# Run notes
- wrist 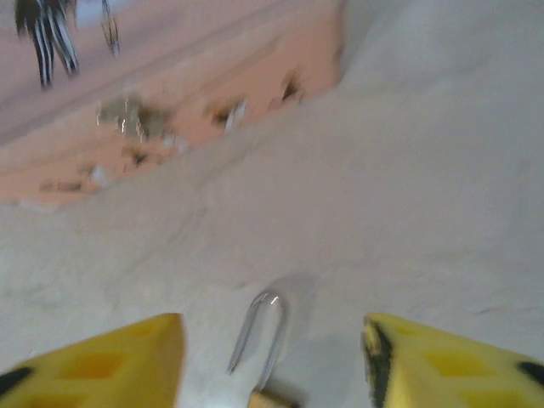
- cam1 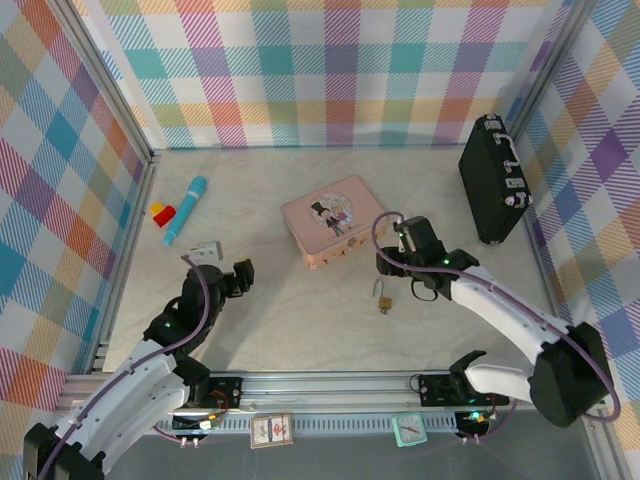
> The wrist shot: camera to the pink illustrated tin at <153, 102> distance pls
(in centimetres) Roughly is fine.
About 16 cm.
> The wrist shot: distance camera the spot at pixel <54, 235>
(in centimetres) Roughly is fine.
It's 24 cm away.
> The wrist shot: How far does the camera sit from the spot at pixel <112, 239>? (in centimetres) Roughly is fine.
23 cm from the camera.
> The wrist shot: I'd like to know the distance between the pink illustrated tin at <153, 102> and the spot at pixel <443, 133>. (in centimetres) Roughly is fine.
Roughly 17 cm.
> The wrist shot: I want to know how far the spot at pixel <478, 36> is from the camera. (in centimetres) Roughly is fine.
About 21 cm.
